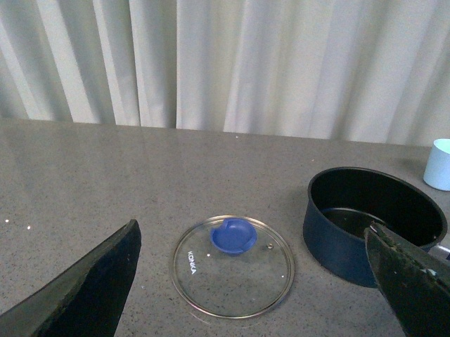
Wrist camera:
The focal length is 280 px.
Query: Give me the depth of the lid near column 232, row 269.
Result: 37 cm
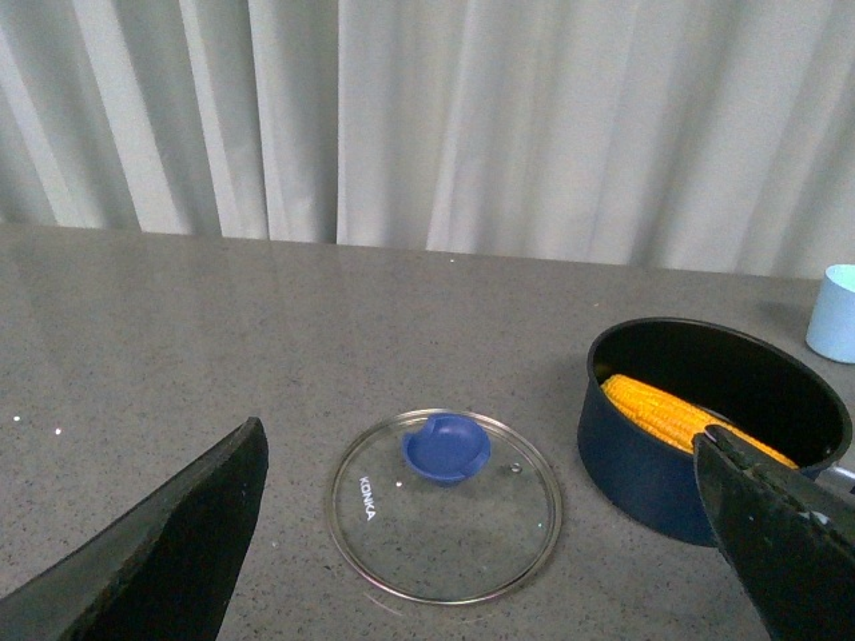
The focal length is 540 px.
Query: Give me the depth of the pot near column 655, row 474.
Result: 34 cm
